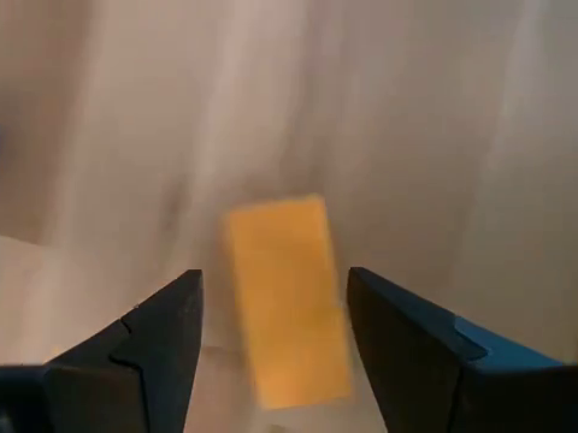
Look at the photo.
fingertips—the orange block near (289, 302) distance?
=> 1.0 centimetres in a straight line.
